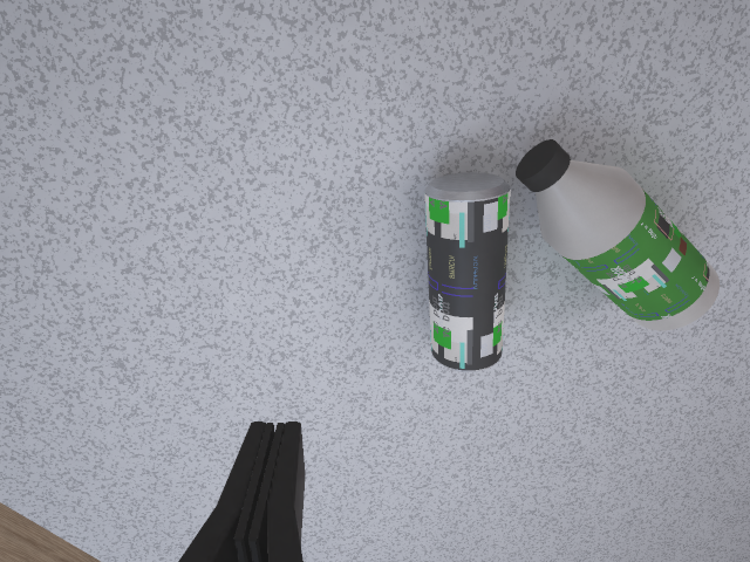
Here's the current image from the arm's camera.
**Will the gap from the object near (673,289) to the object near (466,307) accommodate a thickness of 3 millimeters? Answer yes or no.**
Yes.

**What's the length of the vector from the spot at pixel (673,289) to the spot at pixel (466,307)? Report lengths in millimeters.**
136

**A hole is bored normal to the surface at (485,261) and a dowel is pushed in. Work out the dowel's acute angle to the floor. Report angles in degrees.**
81

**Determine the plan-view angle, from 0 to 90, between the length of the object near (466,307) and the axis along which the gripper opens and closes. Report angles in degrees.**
84

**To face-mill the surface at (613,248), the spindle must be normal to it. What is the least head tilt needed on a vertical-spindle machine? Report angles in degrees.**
18

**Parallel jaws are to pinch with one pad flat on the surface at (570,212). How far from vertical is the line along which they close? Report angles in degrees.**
41

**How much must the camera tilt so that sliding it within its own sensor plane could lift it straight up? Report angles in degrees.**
63

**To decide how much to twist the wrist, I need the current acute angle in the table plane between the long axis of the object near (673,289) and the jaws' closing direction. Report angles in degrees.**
39

